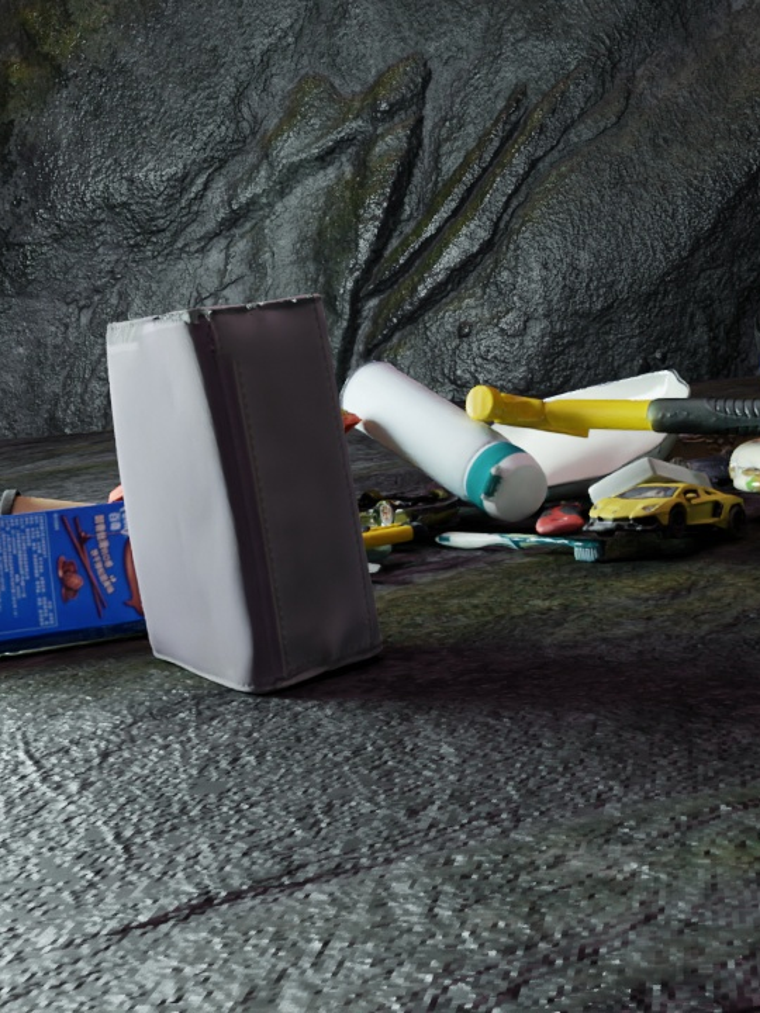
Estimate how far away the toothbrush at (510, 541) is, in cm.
97.6
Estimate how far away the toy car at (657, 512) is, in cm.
93.4
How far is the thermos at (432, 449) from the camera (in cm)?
111.3
